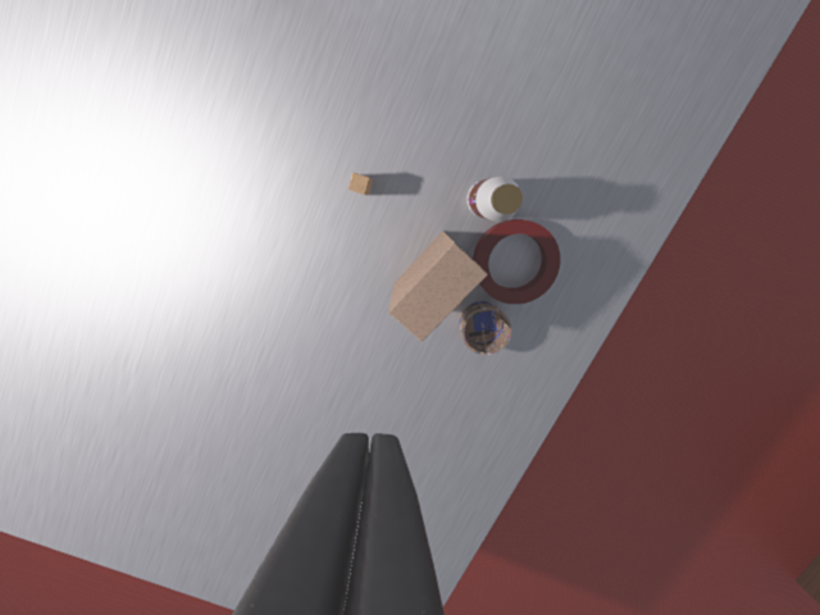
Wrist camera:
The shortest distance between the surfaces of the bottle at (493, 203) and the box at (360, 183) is 0.12 m.
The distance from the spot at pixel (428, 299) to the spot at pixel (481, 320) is 0.18 m.
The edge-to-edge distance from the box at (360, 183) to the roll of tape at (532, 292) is 0.16 m.
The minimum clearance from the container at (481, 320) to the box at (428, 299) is 0.05 m.
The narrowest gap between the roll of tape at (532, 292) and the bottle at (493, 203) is 0.01 m.
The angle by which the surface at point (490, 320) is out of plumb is 90°.
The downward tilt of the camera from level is 75°.
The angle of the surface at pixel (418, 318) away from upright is 90°.
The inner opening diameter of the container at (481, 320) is 0.06 m.
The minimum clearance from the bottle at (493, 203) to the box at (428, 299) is 0.04 m.
